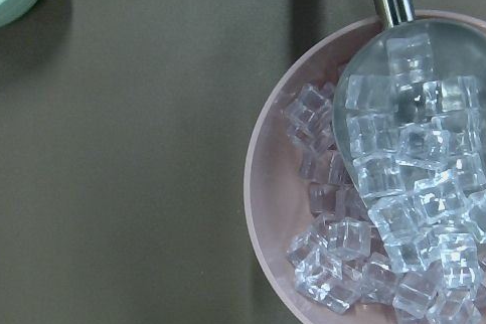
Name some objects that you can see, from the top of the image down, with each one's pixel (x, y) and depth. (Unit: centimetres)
- clear plastic ice cube: [411, 59]; 26.1 cm
- clear plastic ice cube: [363, 93]; 26.6 cm
- clear plastic ice cube: [463, 126]; 26.9 cm
- clear plastic ice cube: [369, 133]; 26.8 cm
- clear plastic ice cube: [425, 146]; 26.2 cm
- clear plastic ice cube: [378, 174]; 26.7 cm
- clear plastic ice cube: [439, 197]; 26.4 cm
- clear plastic ice cube: [349, 238]; 29.4 cm
- clear plastic ice cube: [458, 252]; 26.5 cm
- clear plastic ice cube: [378, 284]; 29.0 cm
- clear plastic ice cube: [416, 292]; 27.4 cm

